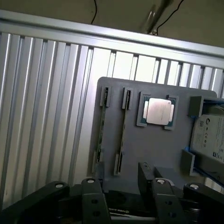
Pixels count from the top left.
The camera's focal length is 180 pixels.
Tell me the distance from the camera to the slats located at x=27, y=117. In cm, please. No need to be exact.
32 cm
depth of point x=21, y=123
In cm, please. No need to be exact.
32 cm
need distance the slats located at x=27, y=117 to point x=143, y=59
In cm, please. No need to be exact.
23 cm
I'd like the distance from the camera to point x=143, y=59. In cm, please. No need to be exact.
32 cm
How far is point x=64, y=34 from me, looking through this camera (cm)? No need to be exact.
31 cm
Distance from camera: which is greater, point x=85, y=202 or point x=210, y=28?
point x=210, y=28
